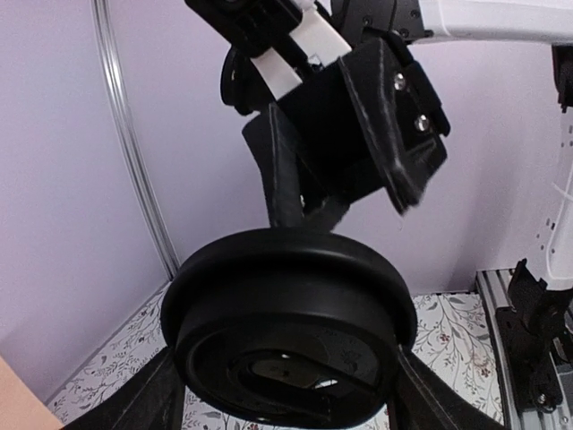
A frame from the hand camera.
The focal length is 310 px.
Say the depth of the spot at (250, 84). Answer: 21.7 cm
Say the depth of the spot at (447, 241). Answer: 52.1 cm
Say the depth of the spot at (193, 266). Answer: 8.0 cm
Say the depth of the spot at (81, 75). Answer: 52.8 cm
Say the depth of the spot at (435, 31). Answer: 17.3 cm
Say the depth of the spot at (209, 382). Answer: 8.8 cm
